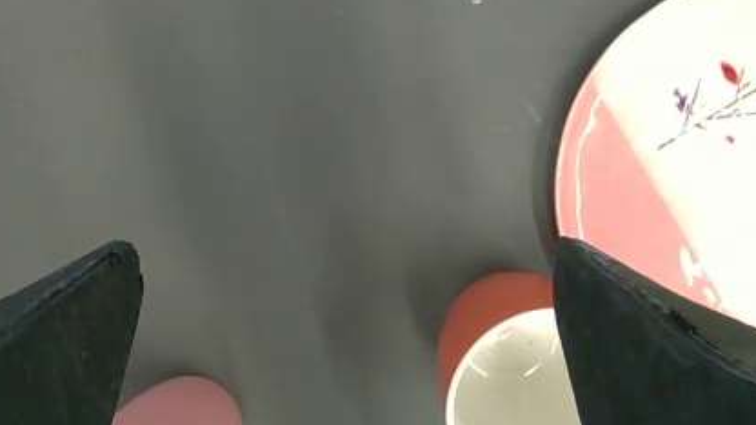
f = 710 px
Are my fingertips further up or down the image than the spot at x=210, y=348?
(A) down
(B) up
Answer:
B
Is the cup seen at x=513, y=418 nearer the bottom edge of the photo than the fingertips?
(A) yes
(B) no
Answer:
A
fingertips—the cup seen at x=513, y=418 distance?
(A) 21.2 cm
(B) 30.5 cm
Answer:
A
